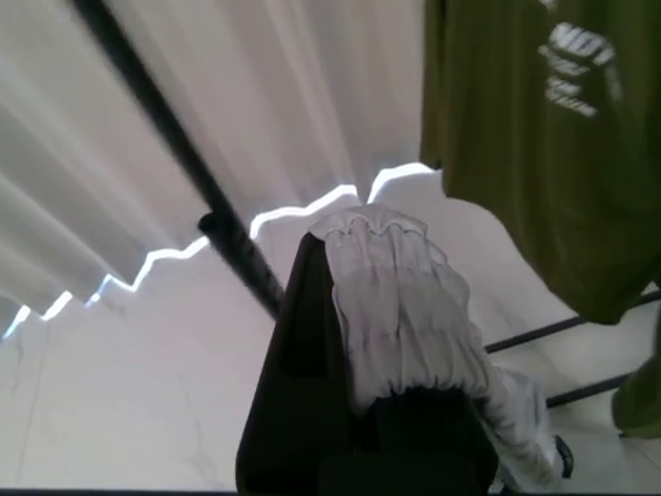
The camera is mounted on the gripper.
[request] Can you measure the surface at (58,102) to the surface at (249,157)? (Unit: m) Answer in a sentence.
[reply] The segment joining the surface at (58,102) and the surface at (249,157) has a length of 0.475 m.
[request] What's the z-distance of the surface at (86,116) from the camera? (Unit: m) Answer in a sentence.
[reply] The image puts the surface at (86,116) at a depth of 0.987 m.
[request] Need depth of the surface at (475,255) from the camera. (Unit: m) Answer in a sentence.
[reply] The camera sees the surface at (475,255) at a depth of 1.164 m.
